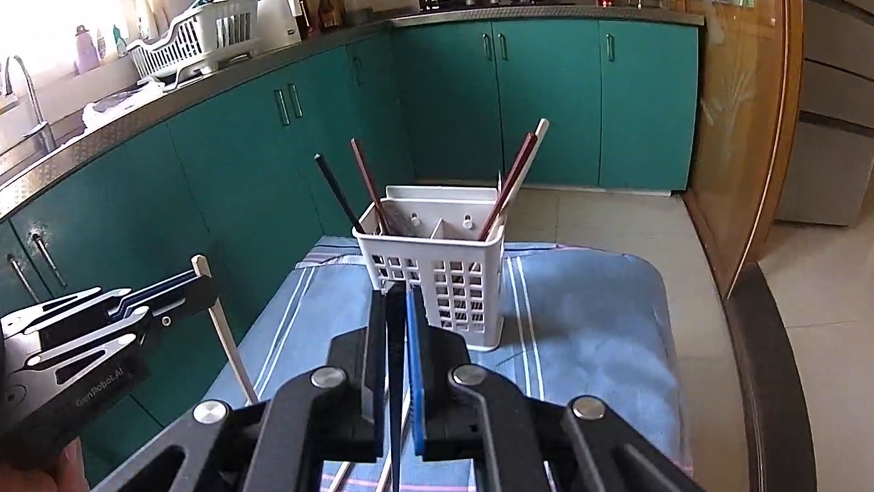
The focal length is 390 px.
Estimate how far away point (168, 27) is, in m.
1.108
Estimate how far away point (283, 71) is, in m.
0.939
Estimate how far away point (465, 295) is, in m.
0.370
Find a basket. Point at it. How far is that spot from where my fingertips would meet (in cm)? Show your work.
Where the fingertips would meet: at (401, 310), depth: about 12.9 cm
Basket: at (453, 268), depth: about 35.8 cm
Forward = object depth - fingertip depth = 35.8 - 12.9 = 22.9 cm
Right of the fingertips: about 5.1 cm
Down from the fingertips: about 2.4 cm
Distance = sqrt(forward^2 + right^2 + down^2) = sqrt(22.9^2 + 5.1^2 + 2.4^2) = 23.6 cm
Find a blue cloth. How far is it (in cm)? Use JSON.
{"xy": [585, 316], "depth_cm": 40.8}
